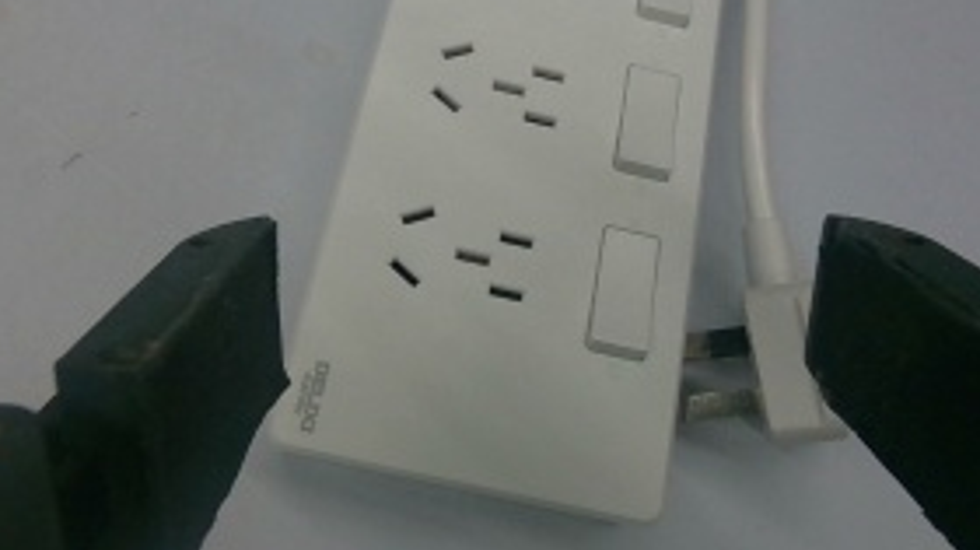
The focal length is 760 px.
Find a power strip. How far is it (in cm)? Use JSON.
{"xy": [523, 131], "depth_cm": 18.6}
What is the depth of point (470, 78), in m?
0.188
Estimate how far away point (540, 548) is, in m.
0.179
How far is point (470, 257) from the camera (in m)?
0.175
